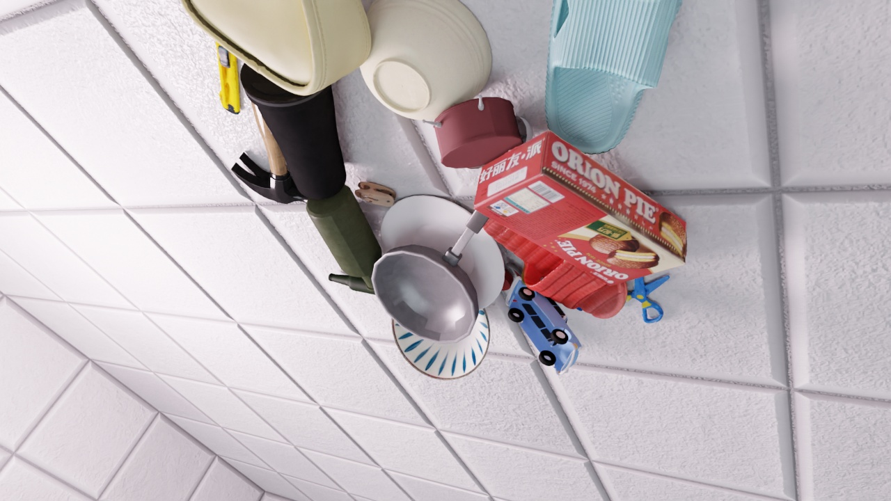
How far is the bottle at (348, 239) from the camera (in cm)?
97.8
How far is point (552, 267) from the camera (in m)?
0.83
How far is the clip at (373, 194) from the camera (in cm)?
93.3
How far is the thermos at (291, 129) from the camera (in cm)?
82.0
